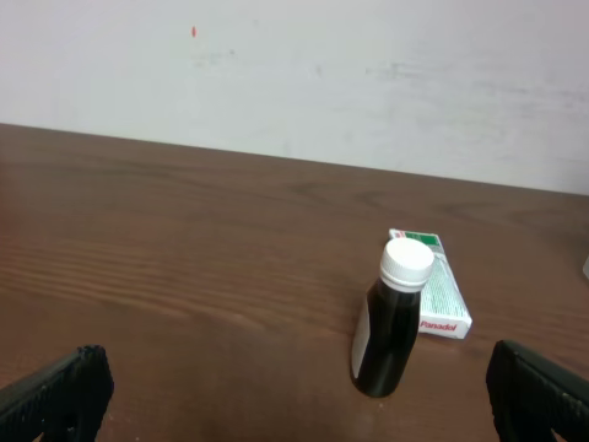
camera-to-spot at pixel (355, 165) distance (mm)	618
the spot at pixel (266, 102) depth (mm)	580
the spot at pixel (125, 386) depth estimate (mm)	268
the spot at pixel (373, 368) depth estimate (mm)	267
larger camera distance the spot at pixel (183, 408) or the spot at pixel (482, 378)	spot at pixel (482, 378)
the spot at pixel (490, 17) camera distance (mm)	494
